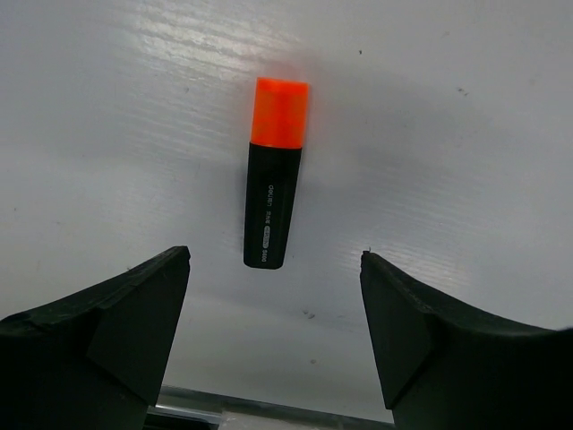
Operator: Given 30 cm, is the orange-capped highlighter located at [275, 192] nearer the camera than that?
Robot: Yes.
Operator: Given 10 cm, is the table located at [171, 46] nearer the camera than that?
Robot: No.
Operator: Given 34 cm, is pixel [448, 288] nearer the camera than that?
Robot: Yes.
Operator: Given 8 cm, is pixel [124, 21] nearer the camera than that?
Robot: No.
